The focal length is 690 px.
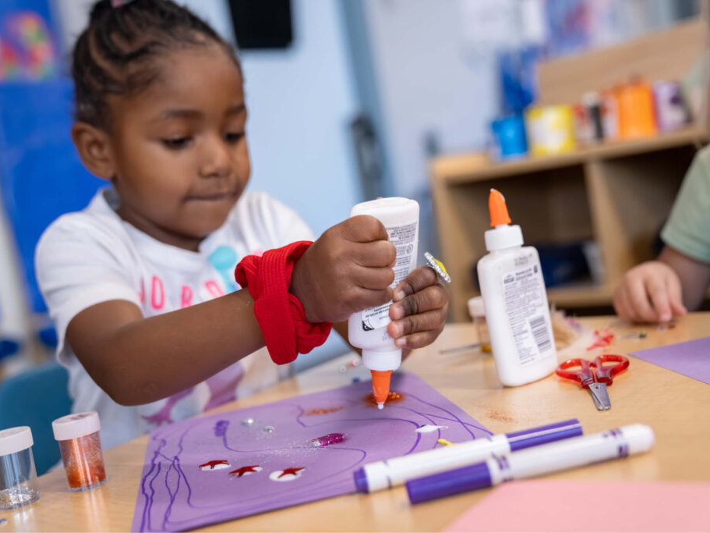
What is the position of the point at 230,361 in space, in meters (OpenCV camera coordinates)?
(-0.11, 0.09, 0.63)

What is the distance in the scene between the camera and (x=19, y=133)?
234cm

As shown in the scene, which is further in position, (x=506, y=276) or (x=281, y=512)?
(x=506, y=276)

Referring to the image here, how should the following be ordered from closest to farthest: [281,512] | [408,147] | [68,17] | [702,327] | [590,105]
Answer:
1. [281,512]
2. [702,327]
3. [590,105]
4. [68,17]
5. [408,147]

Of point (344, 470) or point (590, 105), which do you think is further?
point (590, 105)

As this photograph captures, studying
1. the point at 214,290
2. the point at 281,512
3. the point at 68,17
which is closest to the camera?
the point at 281,512

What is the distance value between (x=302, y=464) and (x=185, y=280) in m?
0.50

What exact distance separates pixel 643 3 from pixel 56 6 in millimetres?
2203

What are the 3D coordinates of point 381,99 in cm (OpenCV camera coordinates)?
(12, -74, 307)

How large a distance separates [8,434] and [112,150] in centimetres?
44

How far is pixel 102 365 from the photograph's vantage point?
0.68m

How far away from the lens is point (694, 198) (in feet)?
3.37

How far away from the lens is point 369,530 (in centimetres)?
41

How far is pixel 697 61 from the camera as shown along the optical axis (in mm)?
1660

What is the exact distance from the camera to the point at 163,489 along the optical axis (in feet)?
1.75

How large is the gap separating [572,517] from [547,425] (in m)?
0.10

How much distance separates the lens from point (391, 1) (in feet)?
9.65

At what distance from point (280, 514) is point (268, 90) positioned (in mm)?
2638

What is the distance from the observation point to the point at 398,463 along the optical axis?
0.46m

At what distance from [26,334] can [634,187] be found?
2.04 meters

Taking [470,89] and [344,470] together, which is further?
[470,89]

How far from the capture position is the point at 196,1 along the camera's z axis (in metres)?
2.67

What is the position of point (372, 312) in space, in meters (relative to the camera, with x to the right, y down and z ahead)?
(0.01, 0.04, 0.56)
